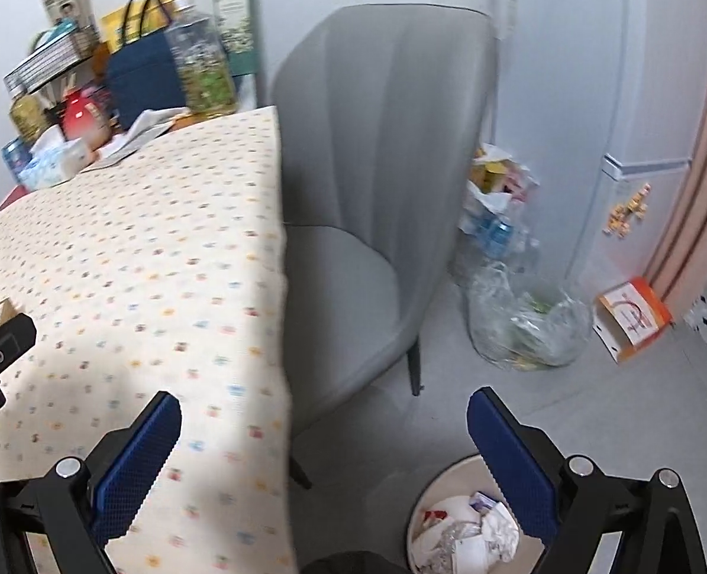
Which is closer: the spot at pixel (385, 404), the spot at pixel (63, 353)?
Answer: spot at pixel (63, 353)
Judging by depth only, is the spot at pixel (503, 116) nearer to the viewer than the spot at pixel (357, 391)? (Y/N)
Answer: N
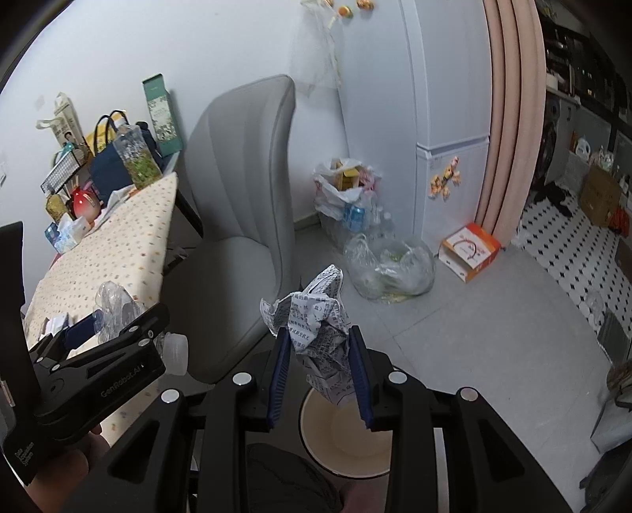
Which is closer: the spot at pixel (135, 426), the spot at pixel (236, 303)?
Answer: spot at pixel (135, 426)
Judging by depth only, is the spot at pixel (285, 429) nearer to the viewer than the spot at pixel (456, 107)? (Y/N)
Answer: N
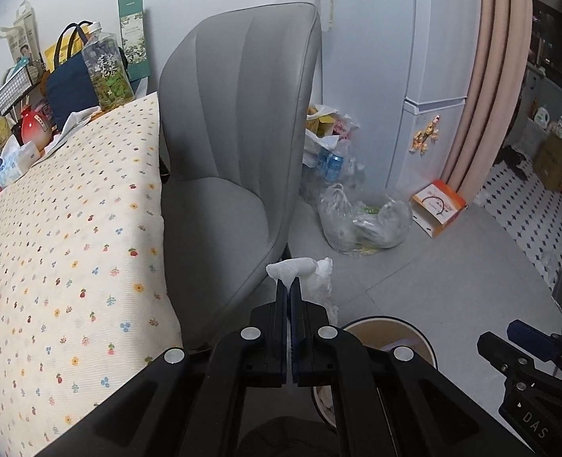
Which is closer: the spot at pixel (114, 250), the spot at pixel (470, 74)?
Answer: spot at pixel (114, 250)
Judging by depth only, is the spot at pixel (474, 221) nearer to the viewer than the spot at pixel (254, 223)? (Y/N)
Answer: N
